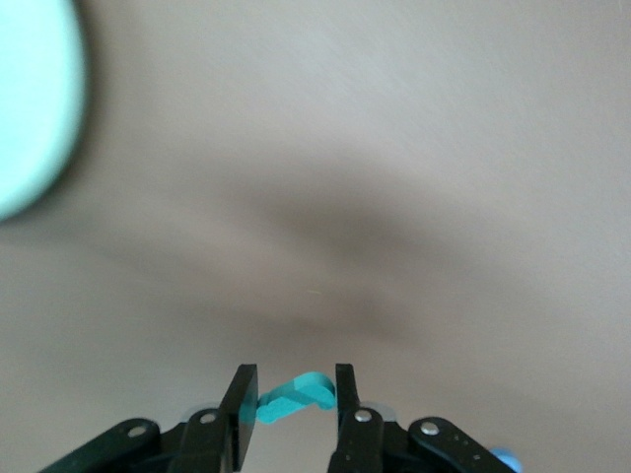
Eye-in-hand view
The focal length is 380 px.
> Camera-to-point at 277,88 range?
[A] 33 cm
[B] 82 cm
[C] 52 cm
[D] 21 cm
D
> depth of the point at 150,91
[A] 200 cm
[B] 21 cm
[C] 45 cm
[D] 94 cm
B
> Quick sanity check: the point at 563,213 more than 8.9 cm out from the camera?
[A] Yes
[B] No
A
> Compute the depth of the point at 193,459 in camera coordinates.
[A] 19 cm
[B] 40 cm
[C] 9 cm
C
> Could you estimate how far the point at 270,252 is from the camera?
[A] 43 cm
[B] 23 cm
B
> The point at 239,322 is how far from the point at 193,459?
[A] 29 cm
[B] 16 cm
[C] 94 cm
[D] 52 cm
B
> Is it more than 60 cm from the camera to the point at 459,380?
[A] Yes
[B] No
B
